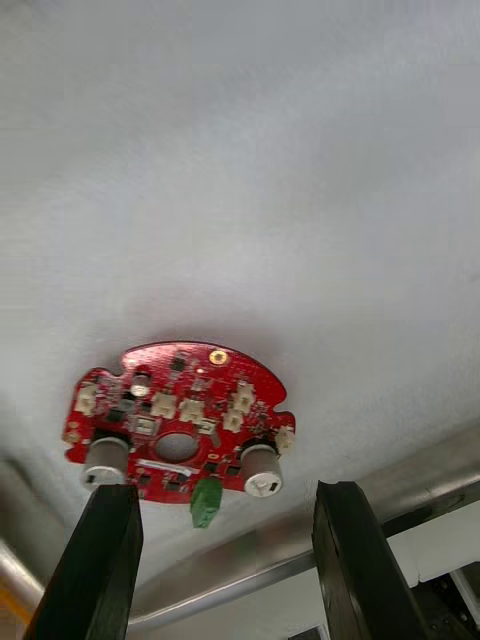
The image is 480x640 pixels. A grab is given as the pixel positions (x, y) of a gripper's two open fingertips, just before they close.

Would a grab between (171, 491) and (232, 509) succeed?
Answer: Yes

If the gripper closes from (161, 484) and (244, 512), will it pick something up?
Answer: Yes

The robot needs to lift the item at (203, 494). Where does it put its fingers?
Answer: [[171, 489], [235, 507]]

